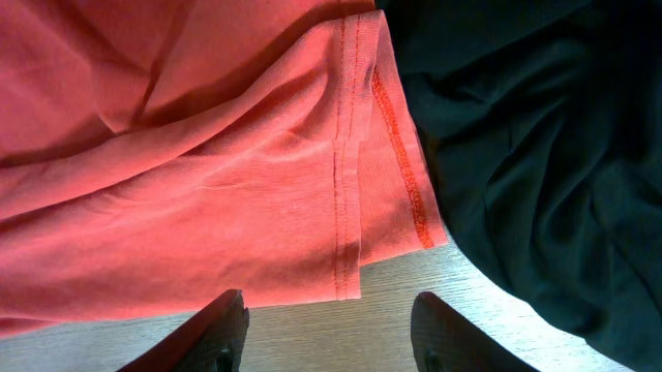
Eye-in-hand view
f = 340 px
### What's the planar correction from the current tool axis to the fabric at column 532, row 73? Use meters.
right: 0.093 m, up: 0.054 m

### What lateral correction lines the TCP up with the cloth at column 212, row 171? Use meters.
left: 0.063 m

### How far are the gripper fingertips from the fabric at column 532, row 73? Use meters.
~0.140 m

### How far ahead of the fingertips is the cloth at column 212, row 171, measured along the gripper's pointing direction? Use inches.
~3.8 in

